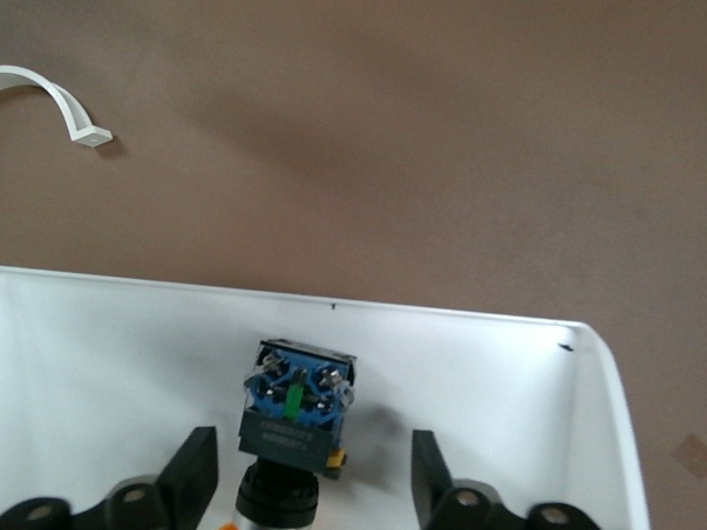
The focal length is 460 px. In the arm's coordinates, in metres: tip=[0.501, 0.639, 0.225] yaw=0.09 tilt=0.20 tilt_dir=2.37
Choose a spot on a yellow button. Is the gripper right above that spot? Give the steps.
Yellow button: pixel (291, 440)
Going straight down, the gripper lands at: (316, 448)
Error right in the picture ≈ -0.007 m
Error up in the picture ≈ 0.006 m
Picture right, in the arm's axes = (cos(yaw), sin(yaw)) = (cos(0.09), sin(0.09)) = (0.996, 0.090)
Picture up, in the arm's axes = (-sin(yaw), cos(yaw)) = (-0.090, 0.996)
Move = error right * picture right + error up * picture up = -0.007 * (0.996, 0.090) + 0.006 * (-0.090, 0.996) = (-0.008, 0.005) m
Target = tip + move = (0.501, 0.639) + (-0.008, 0.005) = (0.493, 0.644) m
Length of the move = sqrt((-0.008)^2 + 0.005^2) = 0.009 m
Lined up (within 0.02 m)? 0.009 < 0.02, so yes
